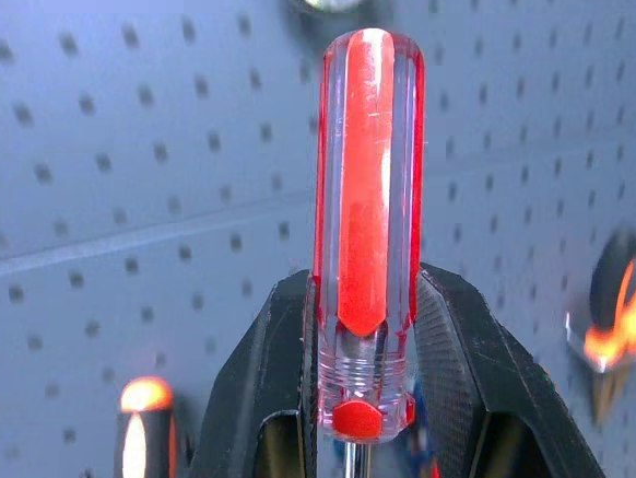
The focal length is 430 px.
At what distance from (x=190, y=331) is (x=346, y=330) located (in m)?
0.149

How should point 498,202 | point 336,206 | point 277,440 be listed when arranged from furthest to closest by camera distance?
point 498,202 > point 336,206 > point 277,440

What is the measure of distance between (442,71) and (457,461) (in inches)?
8.47

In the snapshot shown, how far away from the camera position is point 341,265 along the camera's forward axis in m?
0.093

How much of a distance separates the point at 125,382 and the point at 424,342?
18.3 cm

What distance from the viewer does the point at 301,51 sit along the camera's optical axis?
21.2cm

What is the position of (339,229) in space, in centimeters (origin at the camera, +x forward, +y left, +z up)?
(9.3, -0.5, 0.2)

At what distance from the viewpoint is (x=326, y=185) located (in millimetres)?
96

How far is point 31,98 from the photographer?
0.187 metres

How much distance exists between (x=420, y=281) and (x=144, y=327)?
0.548 ft

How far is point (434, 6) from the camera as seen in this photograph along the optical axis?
0.738ft

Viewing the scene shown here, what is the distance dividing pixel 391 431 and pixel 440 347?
0.031 metres

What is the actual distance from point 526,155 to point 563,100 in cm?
4.2

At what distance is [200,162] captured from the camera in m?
0.210

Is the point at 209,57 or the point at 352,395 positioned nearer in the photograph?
the point at 352,395

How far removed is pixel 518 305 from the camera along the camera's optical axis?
0.902ft

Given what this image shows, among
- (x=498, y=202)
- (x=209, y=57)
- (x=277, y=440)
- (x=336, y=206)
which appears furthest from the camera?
(x=498, y=202)

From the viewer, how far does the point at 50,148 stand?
0.632ft

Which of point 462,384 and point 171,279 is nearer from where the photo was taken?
point 462,384

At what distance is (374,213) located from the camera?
91 mm

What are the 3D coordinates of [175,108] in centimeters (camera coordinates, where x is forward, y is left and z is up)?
(20.3, 6.7, 6.1)

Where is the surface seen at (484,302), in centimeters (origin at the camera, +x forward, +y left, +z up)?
(8.0, -3.1, -1.2)

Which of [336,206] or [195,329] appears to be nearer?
[336,206]
